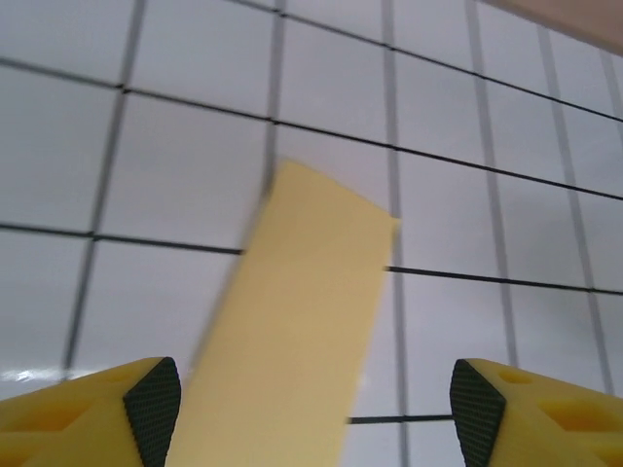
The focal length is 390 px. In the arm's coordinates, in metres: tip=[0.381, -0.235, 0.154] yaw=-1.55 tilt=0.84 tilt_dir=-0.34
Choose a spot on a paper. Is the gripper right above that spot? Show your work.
Paper: pixel (311, 303)
Where the gripper would land: (221, 365)
Gap right in the picture ≈ 0.056 m
Gap up in the picture ≈ 0.039 m
Picture right, in the arm's axes = (cos(yaw), sin(yaw)) = (cos(-1.55), sin(-1.55)) = (0.021, -1.000)
Picture up, in the arm's axes = (-sin(yaw), cos(yaw)) = (1.000, 0.021)
Move = gap right × picture right + gap up × picture up = 0.056 × (0.021, -1.000) + 0.039 × (1.000, 0.021) = (0.040, -0.055) m
New position = tip + move = (0.381, -0.235) + (0.040, -0.055) = (0.421, -0.290) m
Length of the move = √(0.040² + (-0.055)²) = 0.068 m
Lined up (within 0.02 m)? 0.068 ≥ 0.02, so no
